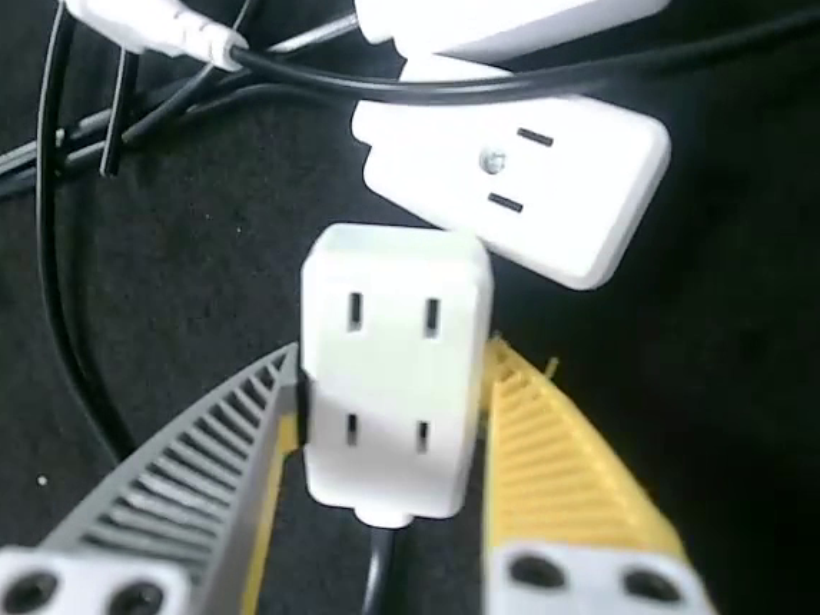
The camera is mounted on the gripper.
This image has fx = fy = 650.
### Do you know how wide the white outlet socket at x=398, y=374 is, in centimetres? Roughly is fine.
I'd estimate 3 centimetres.

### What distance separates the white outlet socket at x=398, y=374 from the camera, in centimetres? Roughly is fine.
I'd say 11 centimetres.

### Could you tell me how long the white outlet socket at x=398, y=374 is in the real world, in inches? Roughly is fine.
About 2 inches, I think.

